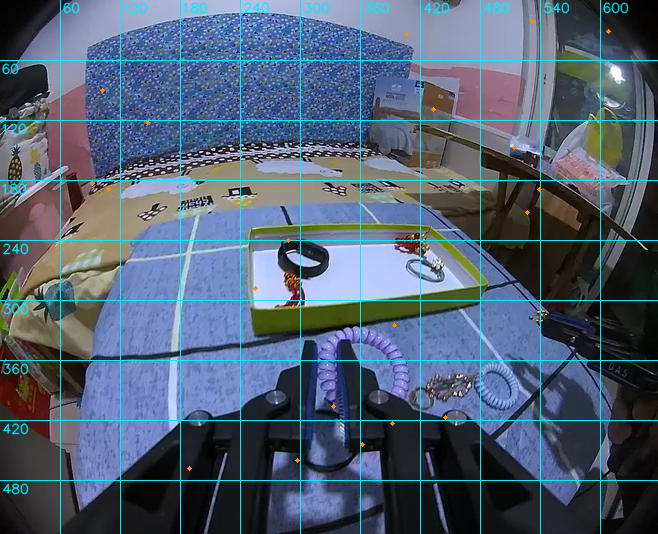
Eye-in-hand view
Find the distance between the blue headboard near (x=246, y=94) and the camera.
100.9 centimeters
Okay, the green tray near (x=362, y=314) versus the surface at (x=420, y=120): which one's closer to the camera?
The green tray near (x=362, y=314)
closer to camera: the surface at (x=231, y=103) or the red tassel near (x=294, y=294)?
The red tassel near (x=294, y=294)
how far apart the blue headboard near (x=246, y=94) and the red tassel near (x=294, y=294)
130.0 centimeters
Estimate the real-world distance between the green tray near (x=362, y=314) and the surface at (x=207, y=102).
134.7 centimeters
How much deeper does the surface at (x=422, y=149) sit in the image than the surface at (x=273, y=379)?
100.7 centimeters
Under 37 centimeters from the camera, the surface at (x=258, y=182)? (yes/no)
No
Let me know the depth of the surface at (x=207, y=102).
94.9 centimeters
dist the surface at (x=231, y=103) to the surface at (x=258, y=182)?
69.1 centimeters
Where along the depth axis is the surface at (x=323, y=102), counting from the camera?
120.1 centimeters
